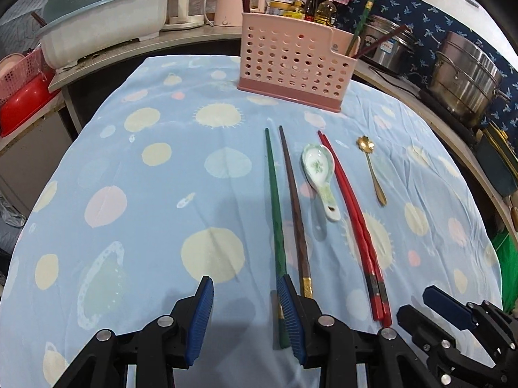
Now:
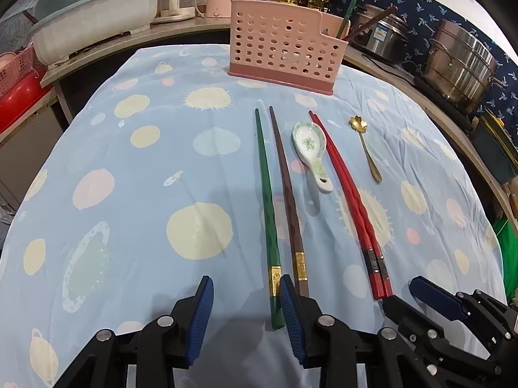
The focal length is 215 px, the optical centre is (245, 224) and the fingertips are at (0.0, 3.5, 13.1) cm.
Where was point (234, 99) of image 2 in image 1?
[245, 117]
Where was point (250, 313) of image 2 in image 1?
[258, 333]
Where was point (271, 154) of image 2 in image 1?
[281, 177]
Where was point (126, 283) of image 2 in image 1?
[142, 304]
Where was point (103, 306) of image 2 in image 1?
[119, 325]
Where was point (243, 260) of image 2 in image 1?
[254, 284]
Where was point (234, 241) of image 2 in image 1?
[246, 266]
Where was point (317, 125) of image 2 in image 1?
[326, 147]
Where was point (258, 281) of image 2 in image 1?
[267, 303]
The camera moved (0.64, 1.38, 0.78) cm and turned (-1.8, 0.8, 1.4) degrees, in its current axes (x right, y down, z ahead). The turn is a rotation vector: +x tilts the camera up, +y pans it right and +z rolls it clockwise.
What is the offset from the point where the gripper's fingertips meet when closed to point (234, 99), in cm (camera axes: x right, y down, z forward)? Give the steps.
Match in image 1: (245, 117)
Lens distortion: too large to triangulate
Estimated depth ≈ 24.8 cm
Right of the camera ≈ -1.4 cm
Down from the camera ≈ -16.5 cm
From the fingertips = (right, down, depth) - fingertips = (-1.4, -16.5, 24.8) - (0.0, 3.5, 13.1) = (-1.4, -20.0, 11.7) cm
Would the fingertips close on that exact spot? no
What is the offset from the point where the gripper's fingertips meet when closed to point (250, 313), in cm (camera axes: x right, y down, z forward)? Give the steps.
Match in image 1: (258, 333)
Lens distortion: too large to triangulate
Estimated depth ≈ 12.3 cm
Right of the camera ≈ 0.3 cm
Down from the camera ≈ 5.4 cm
From the fingertips = (right, down, depth) - fingertips = (0.3, 5.4, 12.3) - (0.0, 3.5, 13.1) = (0.3, 1.9, -0.8) cm
Would the fingertips close on that exact spot? maybe
